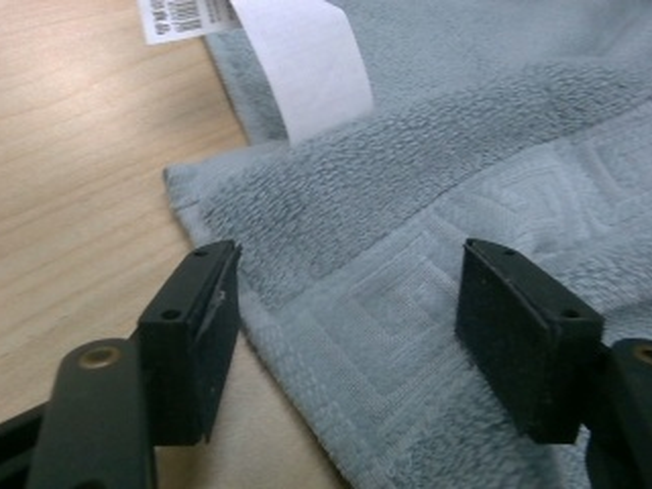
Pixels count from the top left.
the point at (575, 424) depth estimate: 7.4 centimeters
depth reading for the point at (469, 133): 14.0 centimeters
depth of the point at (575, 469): 8.6 centimeters
